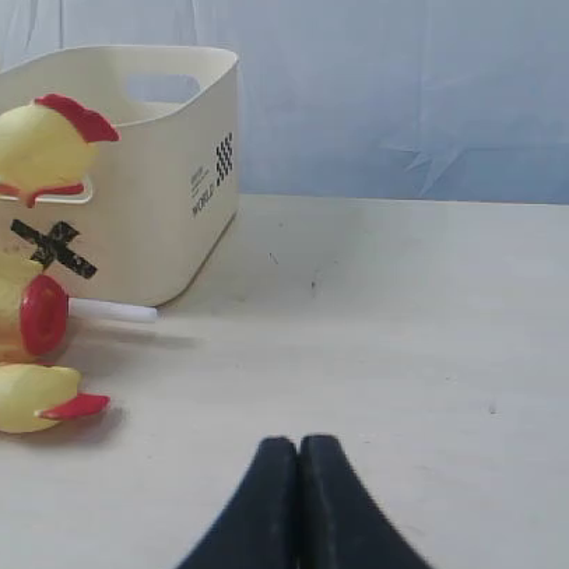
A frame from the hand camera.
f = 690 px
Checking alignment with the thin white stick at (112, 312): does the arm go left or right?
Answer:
left
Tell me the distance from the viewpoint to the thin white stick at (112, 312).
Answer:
499 mm
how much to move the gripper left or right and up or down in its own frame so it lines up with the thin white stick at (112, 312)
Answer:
left: 130 mm and down: 109 mm
